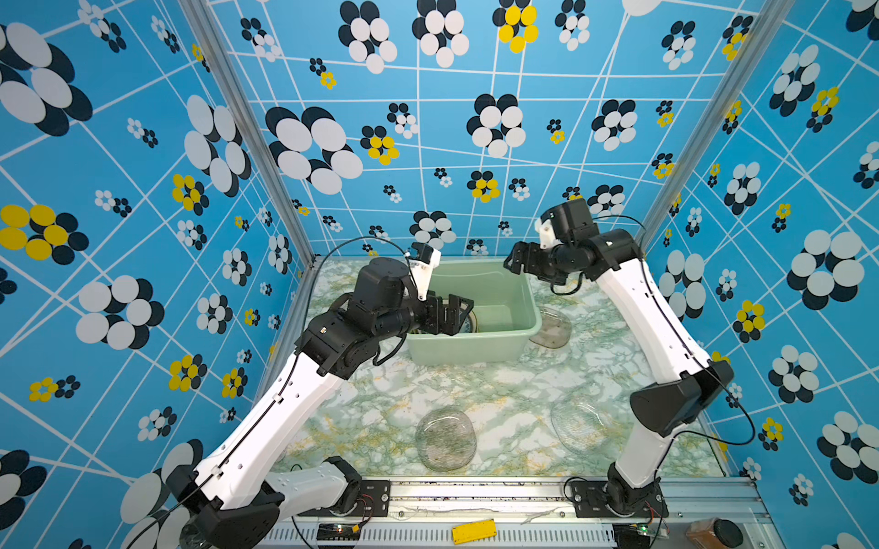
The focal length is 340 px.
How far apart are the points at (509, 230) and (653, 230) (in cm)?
47.7
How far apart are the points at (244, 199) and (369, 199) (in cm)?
34.9
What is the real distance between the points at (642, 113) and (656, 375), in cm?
73.3
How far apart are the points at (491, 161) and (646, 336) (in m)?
0.686
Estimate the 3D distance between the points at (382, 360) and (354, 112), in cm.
68.3
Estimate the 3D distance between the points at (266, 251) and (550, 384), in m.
0.911
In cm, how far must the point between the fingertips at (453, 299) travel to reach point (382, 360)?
18.3
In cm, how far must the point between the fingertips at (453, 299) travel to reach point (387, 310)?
19.5
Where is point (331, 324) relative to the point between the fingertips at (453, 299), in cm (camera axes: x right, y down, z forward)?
-16.3, 2.5, -20.3
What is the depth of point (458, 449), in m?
0.822
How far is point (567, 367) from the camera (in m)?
0.961
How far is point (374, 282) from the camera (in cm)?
43.8
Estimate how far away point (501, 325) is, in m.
1.035
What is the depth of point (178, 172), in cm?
67.2
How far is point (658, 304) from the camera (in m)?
0.485
